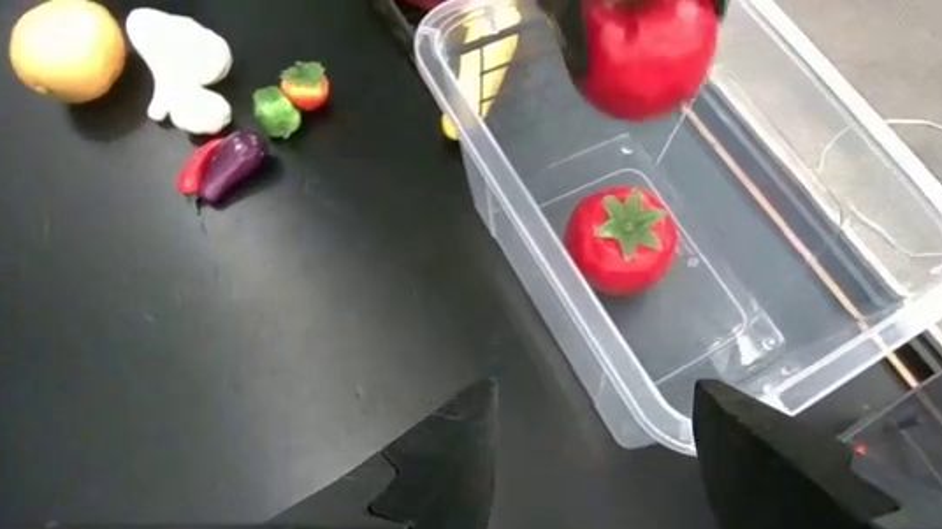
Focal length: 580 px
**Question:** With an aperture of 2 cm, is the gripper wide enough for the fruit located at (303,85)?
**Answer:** no

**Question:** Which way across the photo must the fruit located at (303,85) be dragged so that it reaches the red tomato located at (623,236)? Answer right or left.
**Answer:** right

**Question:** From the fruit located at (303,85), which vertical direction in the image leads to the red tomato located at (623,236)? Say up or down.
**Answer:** down

